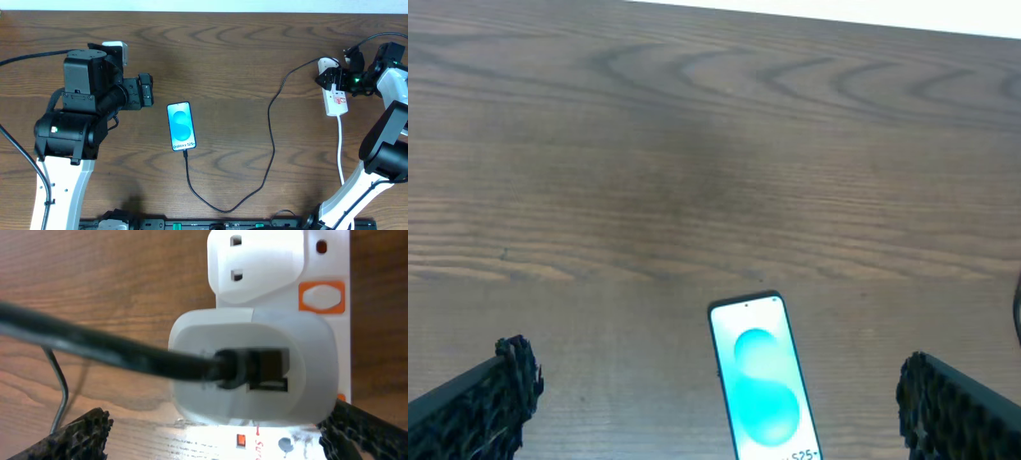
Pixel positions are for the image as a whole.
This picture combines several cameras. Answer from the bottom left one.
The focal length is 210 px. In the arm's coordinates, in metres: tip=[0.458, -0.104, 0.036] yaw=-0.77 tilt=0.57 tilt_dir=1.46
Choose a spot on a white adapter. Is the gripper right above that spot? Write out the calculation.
White adapter: at (255, 406)
Going straight down, the gripper lands at: (201, 420)
Gap right in the image ≈ 0.026 m
Gap up in the image ≈ 0.012 m
Image right, in the arm's axes = (cos(yaw), sin(yaw)) = (cos(-0.77), sin(-0.77)) = (0.718, -0.696)
Image up, in the arm's axes = (-sin(yaw), cos(yaw)) = (0.696, 0.718)
Move = gap right × image right + gap up × image up = 0.026 × (0.718, -0.696) + 0.012 × (0.696, 0.718) = (0.027, -0.009) m
Goal = tip + move = (0.458, -0.104) + (0.027, -0.009) = (0.485, -0.113) m
Length of the move = √(0.027² + (-0.009)²) = 0.028 m
Lined up (within 0.02 m)? 0.028 ≥ 0.02, so no
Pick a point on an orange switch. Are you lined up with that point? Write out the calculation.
Orange switch: at (322, 296)
Going straight down, the gripper lands at: (201, 420)
Gap right in the image ≈ 0.052 m
Gap up in the image ≈ 0.057 m
Image right, in the arm's axes = (cos(yaw), sin(yaw)) = (cos(-0.77), sin(-0.77)) = (0.718, -0.696)
Image up, in the arm's axes = (-sin(yaw), cos(yaw)) = (0.696, 0.718)
Move = gap right × image right + gap up × image up = 0.052 × (0.718, -0.696) + 0.057 × (0.696, 0.718) = (0.077, 0.005) m
Goal = tip + move = (0.458, -0.104) + (0.077, 0.005) = (0.535, -0.099) m
Length of the move = √(0.077² + 0.005²) = 0.077 m
Lined up (within 0.02 m)? 0.077 ≥ 0.02, so no
